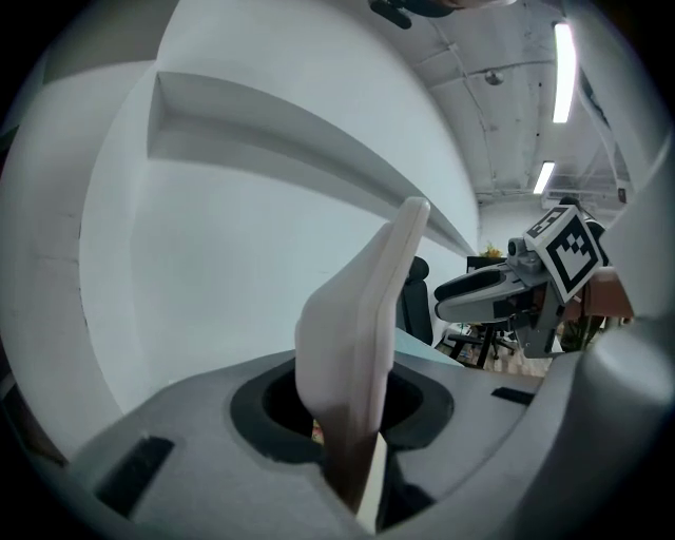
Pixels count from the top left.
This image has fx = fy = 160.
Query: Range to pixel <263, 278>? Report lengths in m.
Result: around 0.451 meters
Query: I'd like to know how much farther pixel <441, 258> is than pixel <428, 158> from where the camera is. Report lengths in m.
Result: around 0.679 meters
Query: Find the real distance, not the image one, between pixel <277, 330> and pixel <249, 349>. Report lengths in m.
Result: around 0.108 meters
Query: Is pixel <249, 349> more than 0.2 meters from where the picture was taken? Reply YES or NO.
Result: YES
